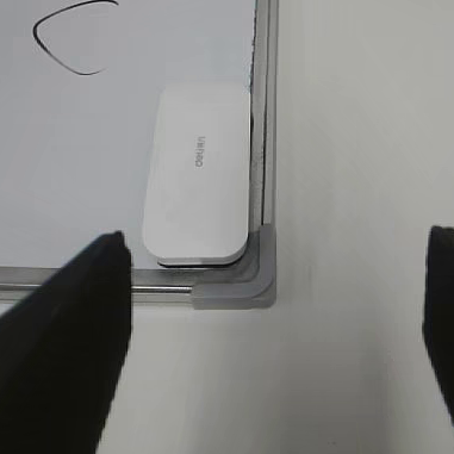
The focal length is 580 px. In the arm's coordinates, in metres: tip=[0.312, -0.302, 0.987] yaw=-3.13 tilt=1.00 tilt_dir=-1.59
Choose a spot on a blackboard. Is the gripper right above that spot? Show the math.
Blackboard: at (235, 293)
Going straight down, the gripper lands at: (253, 429)
Error right in the picture: about -0.011 m
Error up in the picture: about 0.070 m
Picture right, in the arm's axes = (cos(yaw), sin(yaw)) = (cos(-3.13), sin(-3.13)) = (-1.000, -0.012)
Picture up, in the arm's axes = (-sin(yaw), cos(yaw)) = (0.012, -1.000)
Move = error right * picture right + error up * picture up = -0.011 * (-1.000, -0.012) + 0.070 * (0.012, -1.000) = (0.012, -0.070) m
New position = tip + move = (0.312, -0.302) + (0.012, -0.070) = (0.324, -0.372) m
Distance to move = sqrt(0.012^2 + (-0.070)^2) = 0.071 m
Lined up (within 0.02 m)? 0.071 >= 0.02, so no
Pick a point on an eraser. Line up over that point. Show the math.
Eraser: at (198, 174)
Going straight down, the gripper lands at: (253, 429)
Error right in the picture: about -0.037 m
Error up in the picture: about 0.148 m
Picture right, in the arm's axes = (cos(yaw), sin(yaw)) = (cos(-3.13), sin(-3.13)) = (-1.000, -0.012)
Picture up, in the arm's axes = (-sin(yaw), cos(yaw)) = (0.012, -1.000)
Move = error right * picture right + error up * picture up = -0.037 * (-1.000, -0.012) + 0.148 * (0.012, -1.000) = (0.039, -0.148) m
New position = tip + move = (0.312, -0.302) + (0.039, -0.148) = (0.351, -0.450) m
Distance to move = sqrt(0.039^2 + (-0.148)^2) = 0.153 m
Lined up before the move (within 0.02 m)? 0.153 >= 0.02, so no
